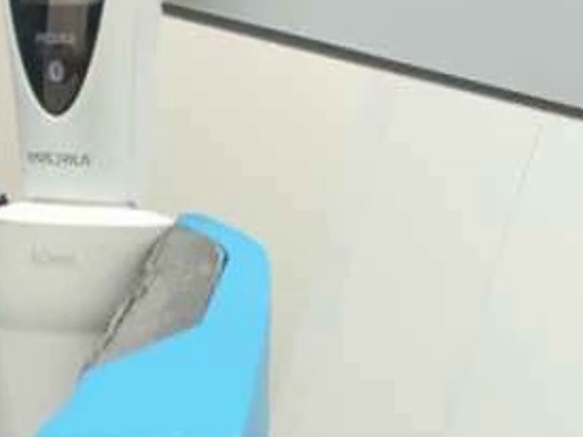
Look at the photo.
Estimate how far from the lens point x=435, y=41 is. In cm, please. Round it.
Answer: 20 centimeters
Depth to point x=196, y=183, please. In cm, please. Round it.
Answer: 101 centimeters
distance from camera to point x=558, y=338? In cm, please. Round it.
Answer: 30 centimeters
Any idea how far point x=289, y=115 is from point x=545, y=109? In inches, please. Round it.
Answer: 30 inches
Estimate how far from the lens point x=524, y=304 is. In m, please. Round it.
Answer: 0.32 meters
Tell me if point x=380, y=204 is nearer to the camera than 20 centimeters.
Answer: no
